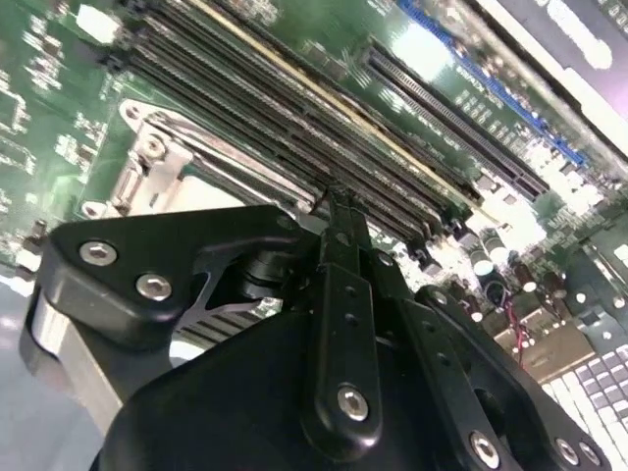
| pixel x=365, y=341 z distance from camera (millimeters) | 78 |
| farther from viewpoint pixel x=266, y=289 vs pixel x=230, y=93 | pixel x=230, y=93 |
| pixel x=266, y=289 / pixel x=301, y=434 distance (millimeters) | 52 |
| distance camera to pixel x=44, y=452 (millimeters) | 161 |
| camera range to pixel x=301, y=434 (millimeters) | 61 |
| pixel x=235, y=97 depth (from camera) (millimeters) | 141 |
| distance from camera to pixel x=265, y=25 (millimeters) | 128 |
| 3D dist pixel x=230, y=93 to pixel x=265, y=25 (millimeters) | 26 |
